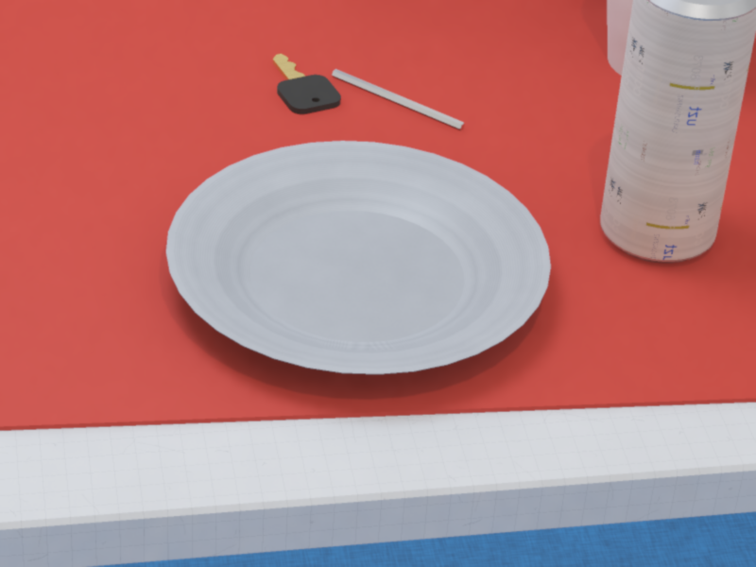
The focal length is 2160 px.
Depth check: which is nearer the camera, the key located at (x=304, y=89) or the spot at pixel (x=115, y=520)?
=> Comparing the key located at (x=304, y=89) with the spot at pixel (x=115, y=520), the nearer to the camera is the spot at pixel (x=115, y=520).
Depth check: which is nearer the camera, the spot at pixel (x=410, y=48) or the plate located at (x=358, y=257)?
=> Comparing the spot at pixel (x=410, y=48) with the plate located at (x=358, y=257), the nearer to the camera is the plate located at (x=358, y=257).
Judge whether the spot at pixel (x=368, y=221) lies more than 60 cm away from the camera. Reply YES or NO.
=> YES
